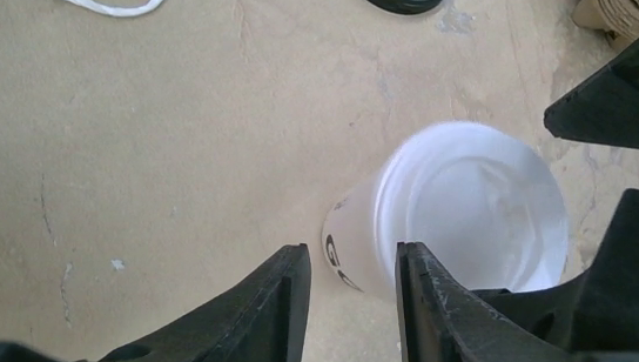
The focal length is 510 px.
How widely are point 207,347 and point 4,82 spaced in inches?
9.76

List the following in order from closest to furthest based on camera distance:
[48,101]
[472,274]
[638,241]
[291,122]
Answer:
[638,241] → [472,274] → [48,101] → [291,122]

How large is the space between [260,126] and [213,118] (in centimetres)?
2.7

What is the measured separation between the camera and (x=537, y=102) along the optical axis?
0.369m

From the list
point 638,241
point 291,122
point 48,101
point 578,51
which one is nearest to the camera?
point 638,241

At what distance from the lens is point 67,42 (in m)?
0.280

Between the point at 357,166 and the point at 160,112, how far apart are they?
0.387ft

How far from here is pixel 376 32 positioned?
337 millimetres

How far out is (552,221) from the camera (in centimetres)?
18.4

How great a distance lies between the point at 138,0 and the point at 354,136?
0.478ft

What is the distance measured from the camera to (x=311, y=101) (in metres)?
0.315

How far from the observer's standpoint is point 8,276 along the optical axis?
25.5cm

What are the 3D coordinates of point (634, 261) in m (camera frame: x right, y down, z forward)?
(0.041, 0.010, 0.060)

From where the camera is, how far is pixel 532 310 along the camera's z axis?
109 mm

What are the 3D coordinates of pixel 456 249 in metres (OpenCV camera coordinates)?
(0.048, 0.024, 0.173)

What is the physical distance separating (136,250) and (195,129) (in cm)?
7.1

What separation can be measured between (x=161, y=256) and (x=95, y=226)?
0.035 metres

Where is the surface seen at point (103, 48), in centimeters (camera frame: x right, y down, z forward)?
(-11.5, -7.1, 28.5)

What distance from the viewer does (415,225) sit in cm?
17.1

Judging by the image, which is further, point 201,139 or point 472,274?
point 201,139

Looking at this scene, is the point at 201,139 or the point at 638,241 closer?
the point at 638,241

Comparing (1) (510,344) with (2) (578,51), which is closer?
(1) (510,344)

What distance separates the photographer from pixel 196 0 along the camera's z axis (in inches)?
11.98
